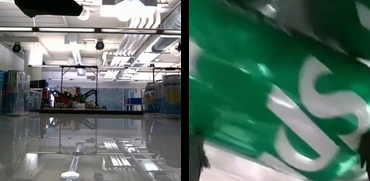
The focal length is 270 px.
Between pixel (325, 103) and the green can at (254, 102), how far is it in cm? About 2.5 centimetres, straight-line.
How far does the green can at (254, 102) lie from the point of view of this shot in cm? Roughly 9.3 centimetres from the viewpoint.
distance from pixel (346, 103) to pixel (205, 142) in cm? Straight line: 5.6 centimetres.
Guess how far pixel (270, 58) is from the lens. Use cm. About 9.4 centimetres.
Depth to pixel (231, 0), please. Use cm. It's roughly 10.1 centimetres from the lens.
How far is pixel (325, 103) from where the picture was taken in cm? It's about 9.7 centimetres away.
